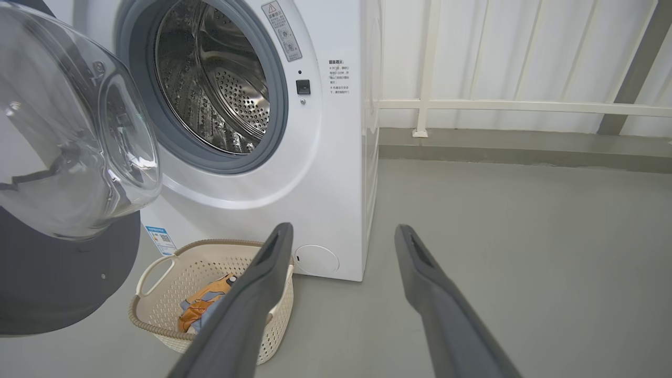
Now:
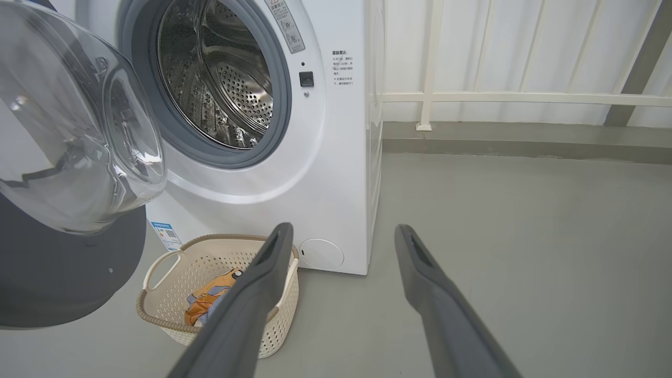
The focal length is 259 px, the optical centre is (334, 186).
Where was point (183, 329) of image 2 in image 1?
[176, 336]
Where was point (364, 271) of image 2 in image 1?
[359, 277]
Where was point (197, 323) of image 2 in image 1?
[190, 330]
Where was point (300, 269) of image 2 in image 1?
[295, 275]
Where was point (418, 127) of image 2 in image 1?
[414, 133]
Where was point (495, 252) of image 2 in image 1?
[490, 259]
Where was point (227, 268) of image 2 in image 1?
[222, 273]
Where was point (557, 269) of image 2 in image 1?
[551, 276]
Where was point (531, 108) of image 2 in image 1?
[525, 116]
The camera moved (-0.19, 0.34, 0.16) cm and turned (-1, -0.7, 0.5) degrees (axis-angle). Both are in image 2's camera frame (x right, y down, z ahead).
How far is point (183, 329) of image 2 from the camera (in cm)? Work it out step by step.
Match in image 1: (176, 336)
Lens distortion: small
Corrected for the turn = (176, 336) rotated by (1, 0.7, -0.5) degrees = (183, 330)
Parallax in y = 330 - 329 = 1 px, too small to triangulate
Depth ≈ 39.6 cm
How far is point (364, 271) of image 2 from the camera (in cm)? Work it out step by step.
Match in image 1: (359, 277)
Lens distortion: small
Corrected for the turn = (359, 277) rotated by (1, 0.7, -0.5) degrees = (363, 272)
Parallax in x = 363 - 364 = -1 px, too small to triangulate
Depth ≈ 57.6 cm
